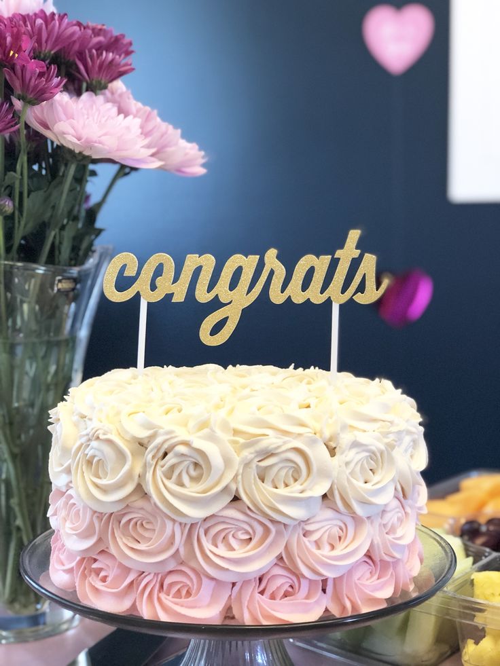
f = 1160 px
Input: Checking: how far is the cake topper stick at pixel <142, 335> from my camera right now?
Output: About 74.8 centimeters
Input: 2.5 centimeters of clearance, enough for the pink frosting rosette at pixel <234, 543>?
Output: No
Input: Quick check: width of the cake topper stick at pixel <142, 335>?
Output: About 0.4 centimeters
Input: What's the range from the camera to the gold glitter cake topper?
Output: About 75.0 centimeters
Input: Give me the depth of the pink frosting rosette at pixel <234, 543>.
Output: About 65.4 centimeters
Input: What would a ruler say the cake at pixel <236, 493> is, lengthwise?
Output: About 21.4 centimeters
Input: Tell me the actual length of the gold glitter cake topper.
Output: About 18.3 centimeters
